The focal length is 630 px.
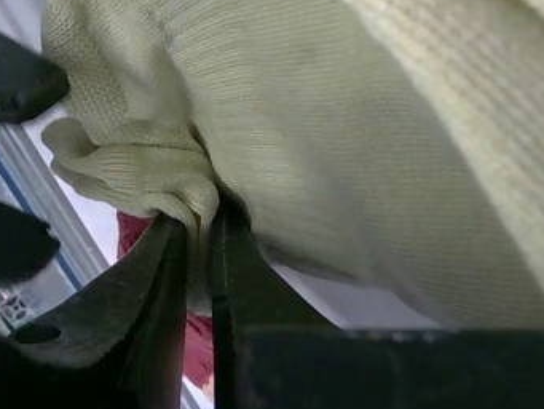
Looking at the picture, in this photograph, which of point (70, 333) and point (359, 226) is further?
point (359, 226)

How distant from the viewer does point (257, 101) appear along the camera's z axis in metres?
0.102

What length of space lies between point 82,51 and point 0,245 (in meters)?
0.045

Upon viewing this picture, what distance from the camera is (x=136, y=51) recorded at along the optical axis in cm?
11.0

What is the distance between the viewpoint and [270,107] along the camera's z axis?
10.0 cm

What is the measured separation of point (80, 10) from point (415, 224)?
2.72 inches

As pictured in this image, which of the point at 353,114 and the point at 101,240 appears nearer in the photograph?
the point at 353,114

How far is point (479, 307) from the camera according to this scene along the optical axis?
0.087 metres

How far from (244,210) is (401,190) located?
47 mm

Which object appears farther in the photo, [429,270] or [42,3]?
[42,3]

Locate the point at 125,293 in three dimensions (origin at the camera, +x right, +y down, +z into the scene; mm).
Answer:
(-21, 13, 90)

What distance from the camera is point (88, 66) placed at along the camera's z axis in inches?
4.58

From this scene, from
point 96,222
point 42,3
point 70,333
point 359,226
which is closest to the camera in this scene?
point 70,333

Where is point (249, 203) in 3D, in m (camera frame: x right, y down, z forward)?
(-0.004, 0.000, 0.121)

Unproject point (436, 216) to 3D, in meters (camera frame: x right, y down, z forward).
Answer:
(0.021, 0.001, 0.084)

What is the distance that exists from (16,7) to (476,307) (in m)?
0.162

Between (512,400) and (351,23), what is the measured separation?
0.056 m

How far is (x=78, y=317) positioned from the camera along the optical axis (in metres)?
0.082

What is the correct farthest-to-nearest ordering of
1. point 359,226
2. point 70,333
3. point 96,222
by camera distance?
point 96,222
point 359,226
point 70,333

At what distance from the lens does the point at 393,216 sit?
90 millimetres

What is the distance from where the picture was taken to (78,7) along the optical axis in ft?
0.354

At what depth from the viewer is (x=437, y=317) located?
9.9 cm

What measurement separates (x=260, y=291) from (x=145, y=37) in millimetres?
49
